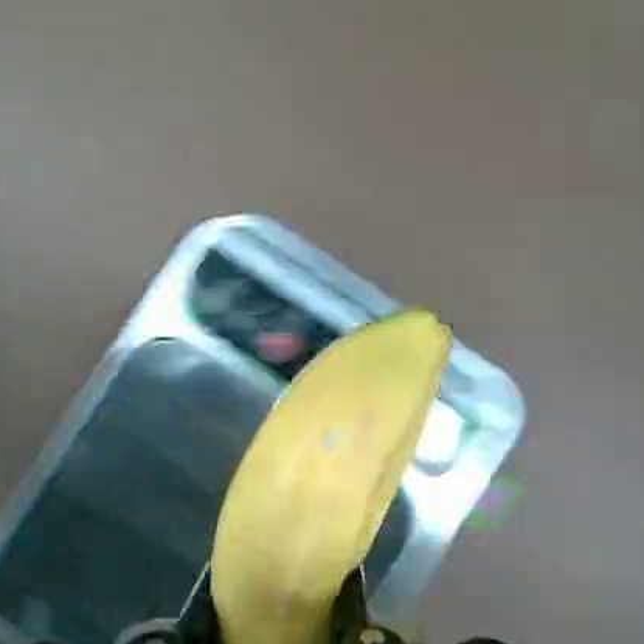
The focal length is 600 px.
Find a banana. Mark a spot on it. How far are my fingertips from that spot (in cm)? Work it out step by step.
Where the fingertips would meet: at (285, 585), depth ≈ 15.6 cm
Banana: at (314, 484), depth ≈ 12.7 cm
Forward = object depth − fingertip depth = 12.7 − 15.6 = -2.9 cm
Right of the fingertips ≈ 0.8 cm
Down from the fingertips ≈ -3.1 cm
Straight-line distance = √(forward² + right² + down²) = √((-2.9)² + 0.8² + (-3.1)²) = 4.3 cm
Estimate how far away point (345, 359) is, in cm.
13.7
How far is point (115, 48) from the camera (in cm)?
27.8
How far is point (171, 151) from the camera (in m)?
0.276
